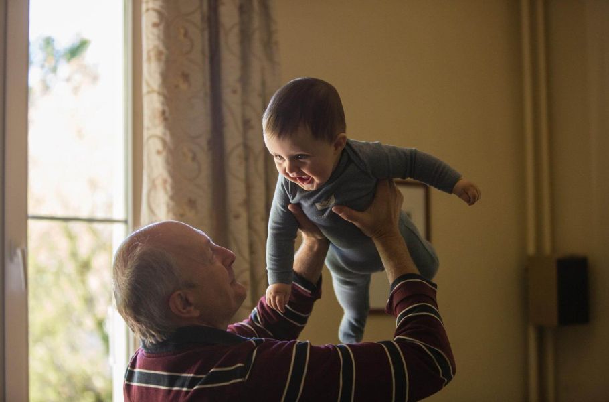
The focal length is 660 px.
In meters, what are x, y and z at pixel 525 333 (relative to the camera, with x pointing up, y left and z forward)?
(-0.78, -1.30, 3.85)

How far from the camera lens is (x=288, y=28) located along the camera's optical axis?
3057 millimetres

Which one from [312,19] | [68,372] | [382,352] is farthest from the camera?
[312,19]

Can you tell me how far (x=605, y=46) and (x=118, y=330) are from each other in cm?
287

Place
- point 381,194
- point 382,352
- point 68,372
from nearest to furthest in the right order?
point 382,352 < point 381,194 < point 68,372

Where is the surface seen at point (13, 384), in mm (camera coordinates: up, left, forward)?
(-619, 980, 2213)

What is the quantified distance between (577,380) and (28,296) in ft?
9.57

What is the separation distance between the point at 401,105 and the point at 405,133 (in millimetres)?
150

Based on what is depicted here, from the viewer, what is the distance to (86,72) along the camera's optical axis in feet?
8.60

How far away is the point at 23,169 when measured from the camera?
2287 mm

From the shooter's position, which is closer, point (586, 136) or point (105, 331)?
point (105, 331)

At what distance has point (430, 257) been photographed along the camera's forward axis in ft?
5.17

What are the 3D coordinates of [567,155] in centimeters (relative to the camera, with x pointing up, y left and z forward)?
(26, -150, 374)

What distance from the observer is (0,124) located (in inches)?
88.6

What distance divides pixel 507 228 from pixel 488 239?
6.5 inches

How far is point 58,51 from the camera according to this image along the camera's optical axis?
2.52 metres

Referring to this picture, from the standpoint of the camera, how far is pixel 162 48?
2447 millimetres

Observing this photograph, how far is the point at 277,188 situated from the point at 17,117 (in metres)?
1.22

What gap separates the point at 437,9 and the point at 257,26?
1.39m

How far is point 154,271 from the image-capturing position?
4.21 feet

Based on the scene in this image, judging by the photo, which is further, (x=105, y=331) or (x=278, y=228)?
(x=105, y=331)

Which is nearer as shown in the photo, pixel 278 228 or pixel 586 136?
pixel 278 228

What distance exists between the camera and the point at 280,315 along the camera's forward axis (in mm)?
1576
